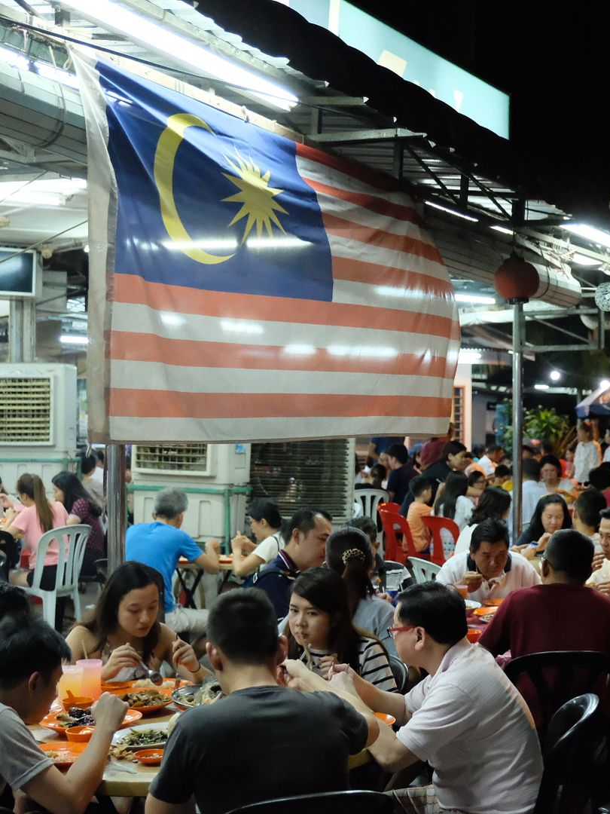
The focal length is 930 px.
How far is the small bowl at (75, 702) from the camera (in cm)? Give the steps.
Opposite edges: (61, 700), (90, 706)
Real size ≈ 12.5 cm
Apparent size = √((90 - 61)² + (706 - 700)²) = 30 px
Depth = focal length × real size / apparent size = 930 × 12.5 / 30 = 387.5 cm
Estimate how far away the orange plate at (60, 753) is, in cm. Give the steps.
Opposite edges: (39, 743), (85, 747)
Real size ≈ 17.0 cm
Apparent size = √((85 - 39)² + (747 - 743)²) = 46 px
Depth = focal length × real size / apparent size = 930 × 17.0 / 46 = 343.7 cm
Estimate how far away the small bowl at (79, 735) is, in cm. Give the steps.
Opposite edges: (64, 733), (93, 733)
Real size ≈ 10.7 cm
Apparent size = 93 - 64 = 29 px
Depth = focal length × real size / apparent size = 930 × 10.7 / 29 = 343.1 cm
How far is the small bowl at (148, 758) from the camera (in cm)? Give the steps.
Opposite edges: (134, 757), (163, 755)
Real size ≈ 10.4 cm
Apparent size = √((163 - 134)² + (757 - 755)²) = 29 px
Depth = focal length × real size / apparent size = 930 × 10.4 / 29 = 333.5 cm
